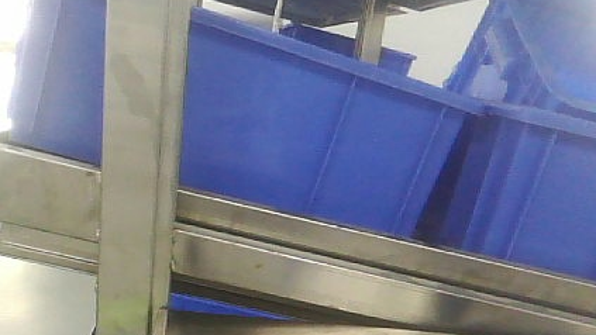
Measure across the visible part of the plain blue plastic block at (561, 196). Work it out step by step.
True size ~ 14.6 cm
Opposite edges: (545, 267), (579, 119)
Size in pixels = sqrt((579 - 545)**2 + (267 - 119)**2) = 152 px
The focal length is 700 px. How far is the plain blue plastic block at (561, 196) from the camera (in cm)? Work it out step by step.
Depth = focal length * true size / size in pixels = 700 * 14.6 / 152 = 67.2 cm
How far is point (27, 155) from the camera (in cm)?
62.0
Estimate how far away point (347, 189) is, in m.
0.726
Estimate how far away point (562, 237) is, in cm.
69.3
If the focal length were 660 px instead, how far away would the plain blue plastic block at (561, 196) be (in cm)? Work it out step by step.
Depth = focal length * true size / size in pixels = 660 * 14.6 / 152 = 63.4 cm
